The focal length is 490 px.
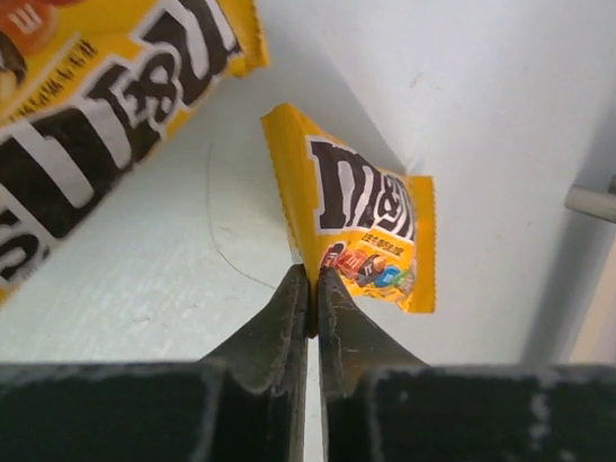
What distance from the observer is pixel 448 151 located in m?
0.255

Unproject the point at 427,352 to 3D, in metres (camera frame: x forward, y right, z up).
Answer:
(0.330, 0.081, -0.082)

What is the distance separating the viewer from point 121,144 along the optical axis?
0.094 meters

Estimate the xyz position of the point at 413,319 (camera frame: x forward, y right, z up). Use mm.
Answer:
(296, 65, -54)

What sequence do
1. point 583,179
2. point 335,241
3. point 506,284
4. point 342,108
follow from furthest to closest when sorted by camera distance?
point 583,179 → point 506,284 → point 342,108 → point 335,241

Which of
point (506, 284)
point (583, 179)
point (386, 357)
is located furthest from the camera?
point (583, 179)

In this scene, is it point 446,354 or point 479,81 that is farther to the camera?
point 446,354

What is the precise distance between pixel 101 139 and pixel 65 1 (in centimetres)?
2.5

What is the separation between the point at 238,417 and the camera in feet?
0.136

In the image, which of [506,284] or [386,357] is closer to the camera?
[386,357]

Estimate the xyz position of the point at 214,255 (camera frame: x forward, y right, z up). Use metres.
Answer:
(0.166, -0.032, -0.008)

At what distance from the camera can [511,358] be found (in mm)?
500

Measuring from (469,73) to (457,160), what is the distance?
0.047 meters

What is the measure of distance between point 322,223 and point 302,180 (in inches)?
0.52

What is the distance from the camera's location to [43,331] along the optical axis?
0.133 meters

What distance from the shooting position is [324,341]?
0.293 feet

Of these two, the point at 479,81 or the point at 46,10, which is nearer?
the point at 46,10

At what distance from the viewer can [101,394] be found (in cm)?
3.3

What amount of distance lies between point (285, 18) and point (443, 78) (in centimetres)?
10.3

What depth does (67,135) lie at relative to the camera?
0.084 meters

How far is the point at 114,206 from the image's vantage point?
0.441 ft

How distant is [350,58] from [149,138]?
0.335 ft
